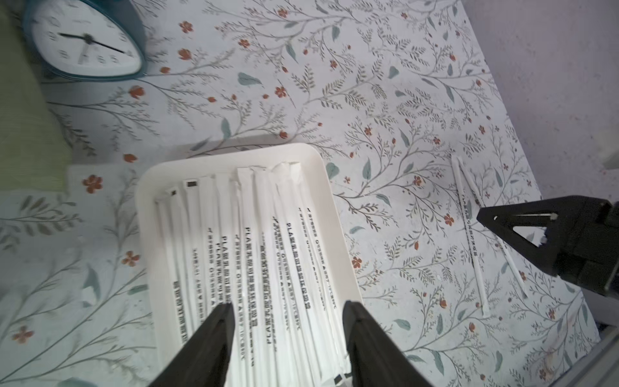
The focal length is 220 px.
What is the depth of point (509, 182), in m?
0.410
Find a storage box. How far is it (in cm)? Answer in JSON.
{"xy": [147, 200], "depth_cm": 20.3}
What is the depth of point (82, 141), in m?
0.212
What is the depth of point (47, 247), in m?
0.190
